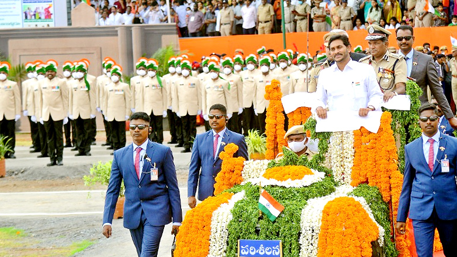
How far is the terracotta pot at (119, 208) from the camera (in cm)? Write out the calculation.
Endpoints: (120, 196), (118, 218)
Real size: about 35.0 cm
Size in the image = sqrt((120 - 118)^2 + (218 - 196)^2) = 22 px
Focal length: about 900 px
Distance from the camera = focal length * real size / size in the image = 900 * 35.0 / 22 = 1431.8 cm
